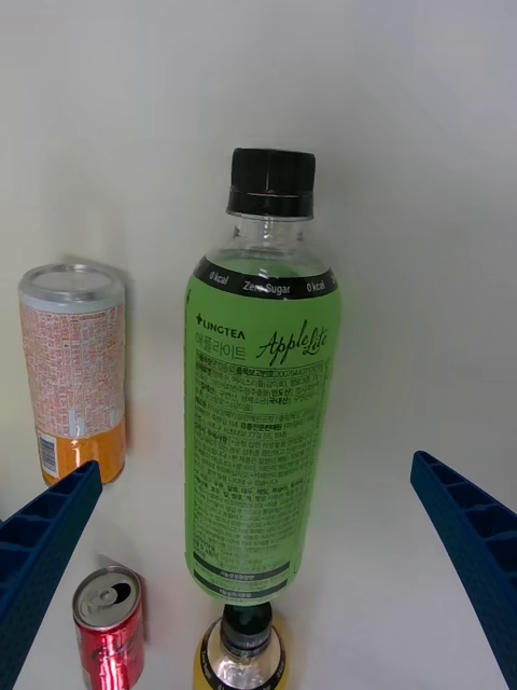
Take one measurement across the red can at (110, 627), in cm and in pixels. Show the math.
Physical size: about 5.6 cm
Edges: (75, 627), (143, 627)
Size in the image = 143 - 75 = 68 px
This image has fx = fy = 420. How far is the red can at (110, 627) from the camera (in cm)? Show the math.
Distance = focal length * physical size / size in the image = 420 * 5.6 / 68 = 34.6 cm
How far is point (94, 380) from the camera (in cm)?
22.9
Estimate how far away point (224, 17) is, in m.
0.170
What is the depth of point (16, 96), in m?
0.229
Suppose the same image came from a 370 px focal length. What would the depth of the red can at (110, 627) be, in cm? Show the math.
Distance = focal length * physical size / size in the image = 370 * 5.6 / 68 = 30.5 cm
